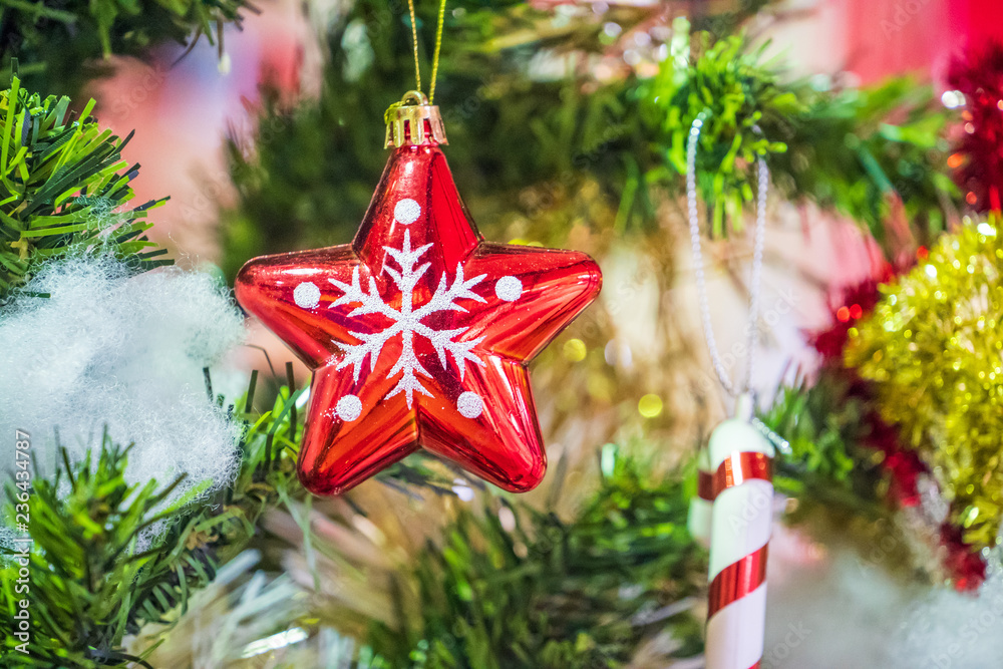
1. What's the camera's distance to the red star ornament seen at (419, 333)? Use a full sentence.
The estimated depth of the red star ornament seen at (419, 333) from the camera is 131 millimetres.
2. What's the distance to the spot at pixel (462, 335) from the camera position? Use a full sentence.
The spot at pixel (462, 335) has a depth from the camera of 131 millimetres.
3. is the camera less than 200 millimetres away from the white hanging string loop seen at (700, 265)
yes
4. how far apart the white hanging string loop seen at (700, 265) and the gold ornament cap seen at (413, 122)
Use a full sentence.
The actual distance between the white hanging string loop seen at (700, 265) and the gold ornament cap seen at (413, 122) is close to 60 millimetres.
